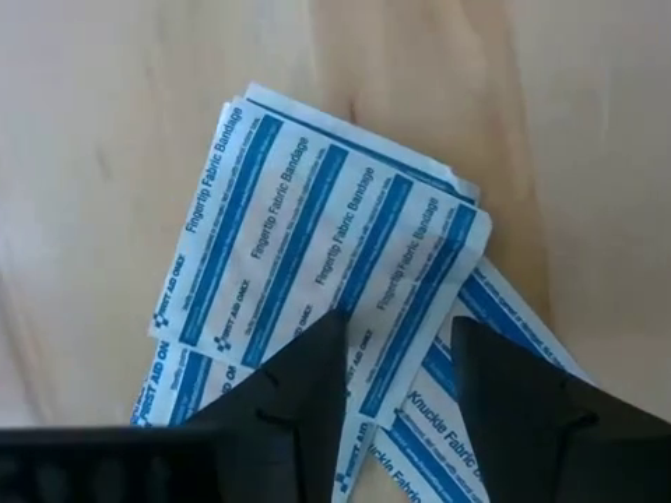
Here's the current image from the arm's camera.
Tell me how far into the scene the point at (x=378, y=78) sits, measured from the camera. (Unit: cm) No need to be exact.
10 centimeters

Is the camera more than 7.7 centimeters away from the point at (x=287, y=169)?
yes

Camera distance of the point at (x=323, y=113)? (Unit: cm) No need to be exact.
10 centimeters

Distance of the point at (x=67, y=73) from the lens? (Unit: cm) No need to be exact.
11 centimeters

